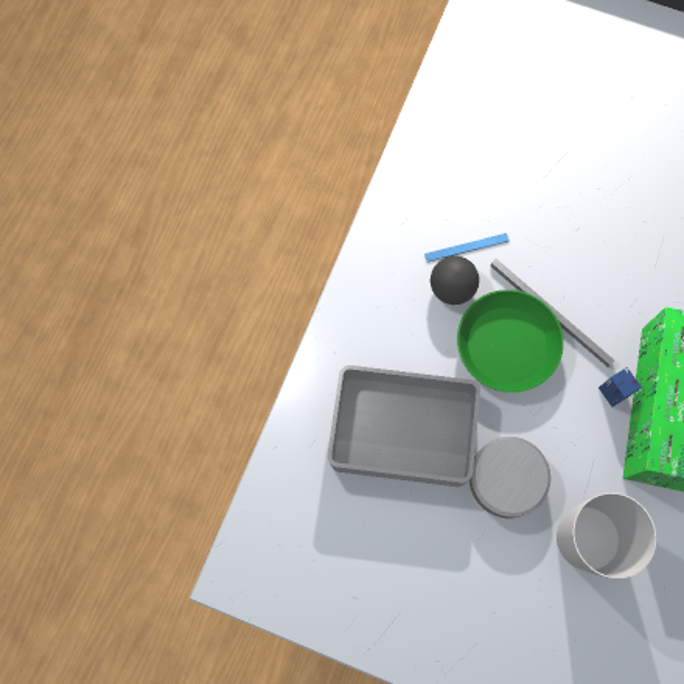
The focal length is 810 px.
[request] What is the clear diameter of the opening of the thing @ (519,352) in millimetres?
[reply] around 116 mm
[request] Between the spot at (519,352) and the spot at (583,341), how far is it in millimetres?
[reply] around 74 mm
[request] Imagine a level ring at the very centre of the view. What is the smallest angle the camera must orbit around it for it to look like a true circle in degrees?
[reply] around 16°
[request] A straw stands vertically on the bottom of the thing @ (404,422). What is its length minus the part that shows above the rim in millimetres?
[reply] around 46 mm
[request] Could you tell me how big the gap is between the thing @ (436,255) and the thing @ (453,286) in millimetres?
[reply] around 19 mm
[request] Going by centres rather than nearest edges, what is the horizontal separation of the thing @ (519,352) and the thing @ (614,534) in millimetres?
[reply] around 229 mm
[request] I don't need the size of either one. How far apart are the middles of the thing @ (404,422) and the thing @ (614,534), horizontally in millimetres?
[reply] around 230 mm
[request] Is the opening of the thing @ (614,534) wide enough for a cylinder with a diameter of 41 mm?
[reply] yes
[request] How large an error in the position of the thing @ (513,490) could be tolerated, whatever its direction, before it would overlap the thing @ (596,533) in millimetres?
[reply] around 27 mm
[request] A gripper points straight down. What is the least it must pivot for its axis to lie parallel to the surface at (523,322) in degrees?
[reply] around 89°
